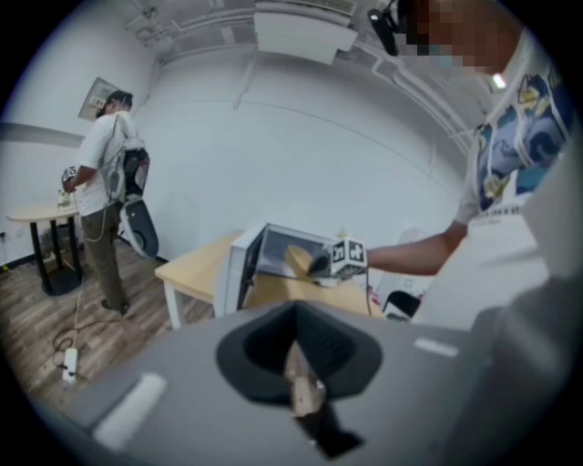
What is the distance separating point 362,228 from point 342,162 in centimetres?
73.5

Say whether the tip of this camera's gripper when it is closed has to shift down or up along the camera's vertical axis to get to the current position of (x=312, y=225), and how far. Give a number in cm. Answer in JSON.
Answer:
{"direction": "up", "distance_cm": 12.7}

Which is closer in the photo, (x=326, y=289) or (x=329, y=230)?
(x=326, y=289)

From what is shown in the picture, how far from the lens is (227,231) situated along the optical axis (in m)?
1.32

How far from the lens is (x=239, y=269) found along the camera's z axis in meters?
0.25

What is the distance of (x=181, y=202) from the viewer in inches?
48.48

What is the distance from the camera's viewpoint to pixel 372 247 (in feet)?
4.79

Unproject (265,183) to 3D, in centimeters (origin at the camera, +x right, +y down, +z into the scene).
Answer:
(-25.7, -47.1, 125.4)

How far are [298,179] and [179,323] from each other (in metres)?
1.36

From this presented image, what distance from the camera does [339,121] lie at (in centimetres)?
118.1

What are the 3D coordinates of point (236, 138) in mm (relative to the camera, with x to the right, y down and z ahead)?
(-556, -932, 1151)

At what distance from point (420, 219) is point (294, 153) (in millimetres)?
1826

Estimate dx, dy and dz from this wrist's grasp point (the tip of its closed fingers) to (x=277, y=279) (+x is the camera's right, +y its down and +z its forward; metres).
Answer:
(-0.080, 0.172, 0.520)

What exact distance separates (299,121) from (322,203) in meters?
0.88

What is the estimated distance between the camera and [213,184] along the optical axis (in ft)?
4.01

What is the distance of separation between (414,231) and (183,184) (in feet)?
8.88

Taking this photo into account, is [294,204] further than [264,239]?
Yes

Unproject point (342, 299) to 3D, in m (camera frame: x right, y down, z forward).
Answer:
(0.243, 0.326, 0.602)

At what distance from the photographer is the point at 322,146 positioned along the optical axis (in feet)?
4.00

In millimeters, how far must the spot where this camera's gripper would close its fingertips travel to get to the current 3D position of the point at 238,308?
259

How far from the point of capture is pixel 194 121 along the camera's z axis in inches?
42.32

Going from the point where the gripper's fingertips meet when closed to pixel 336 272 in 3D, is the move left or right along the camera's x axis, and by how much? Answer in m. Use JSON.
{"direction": "right", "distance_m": 0.098}

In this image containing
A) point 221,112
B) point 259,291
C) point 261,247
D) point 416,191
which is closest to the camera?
point 259,291

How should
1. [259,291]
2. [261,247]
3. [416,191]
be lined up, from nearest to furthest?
1. [259,291]
2. [261,247]
3. [416,191]

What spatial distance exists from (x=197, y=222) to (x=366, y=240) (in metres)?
1.86

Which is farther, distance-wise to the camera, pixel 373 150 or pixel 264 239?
pixel 373 150

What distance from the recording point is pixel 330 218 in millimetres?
1359
